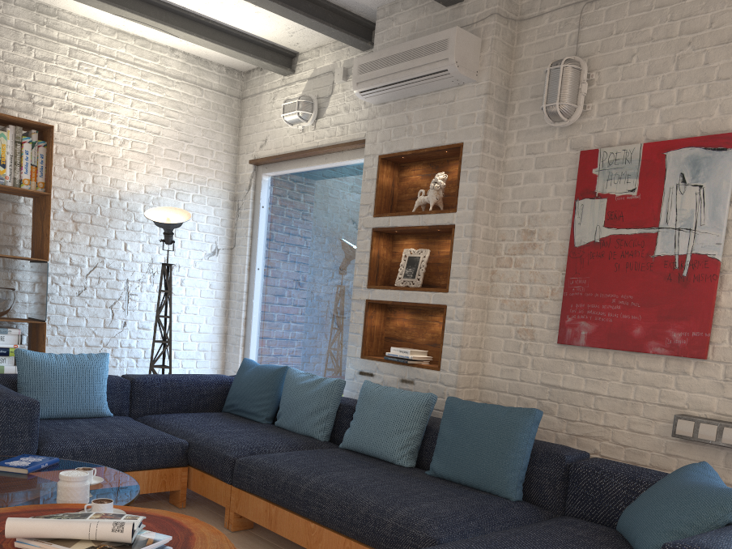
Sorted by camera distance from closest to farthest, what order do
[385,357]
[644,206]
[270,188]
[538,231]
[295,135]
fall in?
1. [644,206]
2. [538,231]
3. [385,357]
4. [295,135]
5. [270,188]

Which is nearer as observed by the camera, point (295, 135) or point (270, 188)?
point (295, 135)

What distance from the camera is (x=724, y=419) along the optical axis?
9.62ft

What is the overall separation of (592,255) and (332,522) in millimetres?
1789

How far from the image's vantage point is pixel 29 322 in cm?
462

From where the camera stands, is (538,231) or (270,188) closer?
(538,231)

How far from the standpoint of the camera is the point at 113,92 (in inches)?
214

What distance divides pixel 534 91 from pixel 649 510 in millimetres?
2346

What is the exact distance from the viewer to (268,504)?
10.7 ft

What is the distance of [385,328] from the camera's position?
15.0 feet

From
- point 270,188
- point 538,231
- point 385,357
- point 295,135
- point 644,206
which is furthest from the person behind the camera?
point 270,188

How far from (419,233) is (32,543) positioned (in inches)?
119

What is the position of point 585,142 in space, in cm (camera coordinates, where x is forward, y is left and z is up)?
(364, -108, 64)

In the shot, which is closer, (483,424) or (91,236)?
(483,424)

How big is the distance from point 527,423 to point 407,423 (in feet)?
2.30

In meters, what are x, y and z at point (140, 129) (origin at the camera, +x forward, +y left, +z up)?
(5.56, 1.68, 1.06)

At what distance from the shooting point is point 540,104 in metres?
3.87

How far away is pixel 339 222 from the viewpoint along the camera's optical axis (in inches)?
204

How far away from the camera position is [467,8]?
410 cm

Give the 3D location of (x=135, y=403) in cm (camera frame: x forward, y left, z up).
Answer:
(445, 147, -82)

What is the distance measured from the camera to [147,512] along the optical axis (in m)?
2.28

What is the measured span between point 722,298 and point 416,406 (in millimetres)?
1477

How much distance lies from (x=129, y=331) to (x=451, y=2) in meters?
3.25
